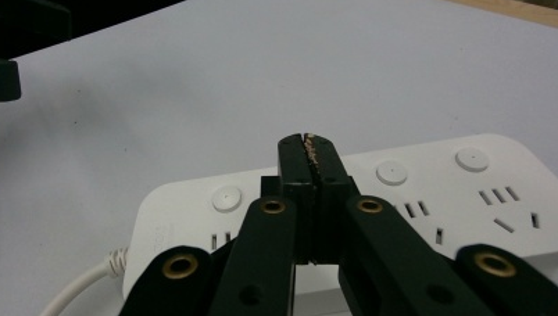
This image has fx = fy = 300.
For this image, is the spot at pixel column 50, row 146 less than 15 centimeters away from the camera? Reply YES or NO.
NO.
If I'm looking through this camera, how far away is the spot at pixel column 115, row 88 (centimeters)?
Approximately 30.5 centimeters.
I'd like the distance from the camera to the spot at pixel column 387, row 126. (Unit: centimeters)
Its depth is about 22.9 centimeters.
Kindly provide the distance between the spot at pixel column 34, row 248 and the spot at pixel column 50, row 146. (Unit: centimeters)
It's about 10.2 centimeters.
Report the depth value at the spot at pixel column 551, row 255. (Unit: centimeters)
The depth is 12.4 centimeters.
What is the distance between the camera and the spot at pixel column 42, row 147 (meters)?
Around 0.246 meters.
